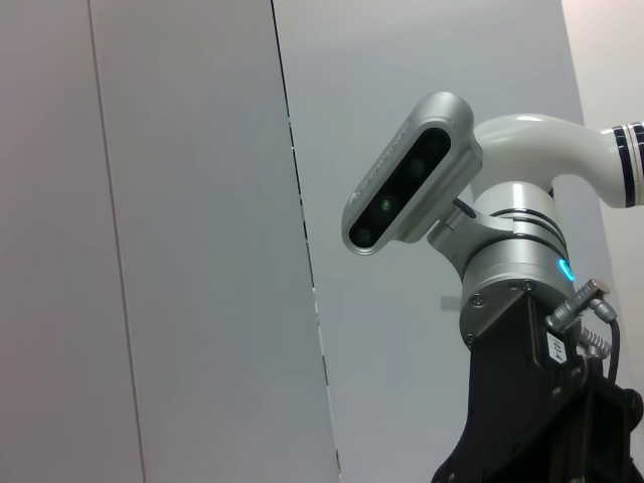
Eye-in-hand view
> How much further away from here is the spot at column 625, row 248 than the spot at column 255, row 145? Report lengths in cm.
Around 30.0cm.
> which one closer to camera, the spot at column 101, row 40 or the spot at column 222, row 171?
The spot at column 101, row 40.
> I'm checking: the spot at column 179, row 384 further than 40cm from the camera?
Yes.
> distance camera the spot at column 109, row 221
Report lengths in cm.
Around 62.5cm.
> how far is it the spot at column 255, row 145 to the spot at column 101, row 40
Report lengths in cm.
Around 29.5cm.
